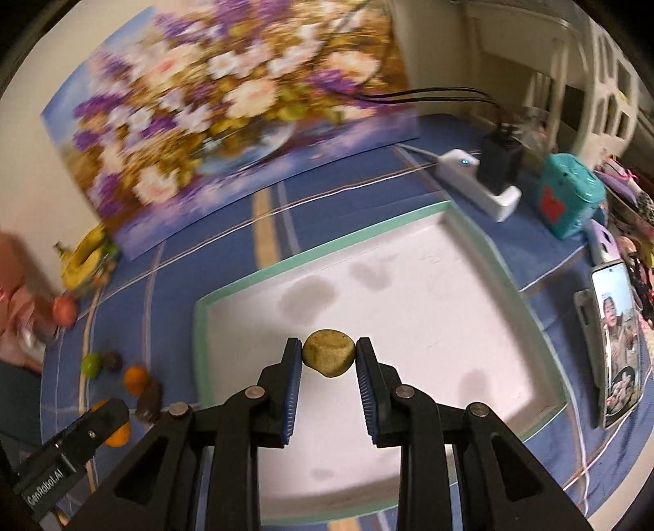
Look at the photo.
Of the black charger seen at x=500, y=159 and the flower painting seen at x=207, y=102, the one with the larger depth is the flower painting.
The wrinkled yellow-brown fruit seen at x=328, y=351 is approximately 2.5 centimeters in width.
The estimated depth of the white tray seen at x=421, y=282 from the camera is 22.7 centimeters.
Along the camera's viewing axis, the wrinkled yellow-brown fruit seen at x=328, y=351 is 11.5 centimeters out.
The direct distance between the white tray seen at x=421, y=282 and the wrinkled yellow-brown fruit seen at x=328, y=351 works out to 14.7 centimeters.
